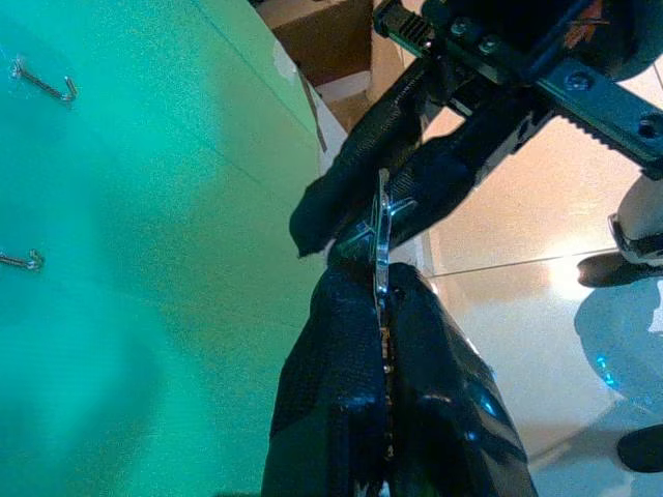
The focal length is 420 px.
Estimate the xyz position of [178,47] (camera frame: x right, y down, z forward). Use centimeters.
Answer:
(-11.8, -15.7, 31.9)

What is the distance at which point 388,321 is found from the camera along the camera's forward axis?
0.241ft

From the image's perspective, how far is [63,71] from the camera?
0.740 ft

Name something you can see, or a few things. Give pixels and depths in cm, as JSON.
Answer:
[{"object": "keys", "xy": [382, 243], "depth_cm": 8.3}]

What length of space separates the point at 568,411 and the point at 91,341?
0.806 metres

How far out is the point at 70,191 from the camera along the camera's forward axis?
216 millimetres

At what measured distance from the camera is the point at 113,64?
25.8cm

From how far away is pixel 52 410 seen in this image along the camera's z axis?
7.35 inches

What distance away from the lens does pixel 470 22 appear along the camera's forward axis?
5.07 inches

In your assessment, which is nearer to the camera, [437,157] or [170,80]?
[437,157]

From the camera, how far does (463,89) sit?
0.474ft

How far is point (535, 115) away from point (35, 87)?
0.753 ft

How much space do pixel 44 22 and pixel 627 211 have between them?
0.566m

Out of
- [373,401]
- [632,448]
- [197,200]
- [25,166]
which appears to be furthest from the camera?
[632,448]

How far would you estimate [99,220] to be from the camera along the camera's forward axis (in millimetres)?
228

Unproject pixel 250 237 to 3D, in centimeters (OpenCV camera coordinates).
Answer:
(-6.9, -1.2, 35.0)

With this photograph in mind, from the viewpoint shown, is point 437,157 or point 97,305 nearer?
point 437,157

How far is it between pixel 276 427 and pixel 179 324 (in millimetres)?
220
